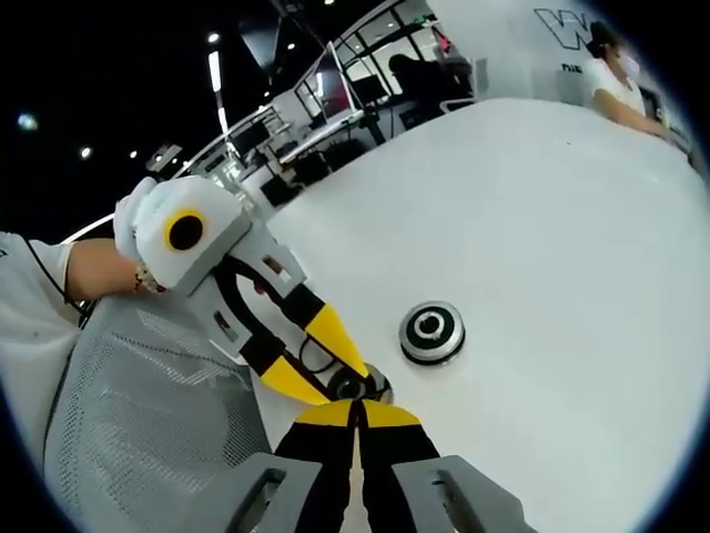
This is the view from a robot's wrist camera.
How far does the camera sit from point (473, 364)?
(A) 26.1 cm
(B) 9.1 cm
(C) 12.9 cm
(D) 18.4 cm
C
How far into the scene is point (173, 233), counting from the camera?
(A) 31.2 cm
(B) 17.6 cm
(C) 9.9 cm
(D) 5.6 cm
C
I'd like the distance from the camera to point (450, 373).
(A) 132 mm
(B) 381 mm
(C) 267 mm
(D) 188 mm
A
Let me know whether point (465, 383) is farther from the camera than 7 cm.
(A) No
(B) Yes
B
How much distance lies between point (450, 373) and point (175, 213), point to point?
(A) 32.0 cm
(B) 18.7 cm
B
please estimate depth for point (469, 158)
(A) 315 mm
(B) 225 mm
A
